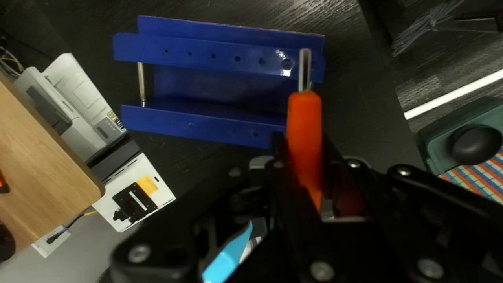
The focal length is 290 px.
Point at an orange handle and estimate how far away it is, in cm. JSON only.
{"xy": [304, 129], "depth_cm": 15.0}
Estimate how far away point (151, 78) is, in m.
0.384
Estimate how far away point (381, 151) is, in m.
0.400
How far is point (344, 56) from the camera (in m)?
0.365
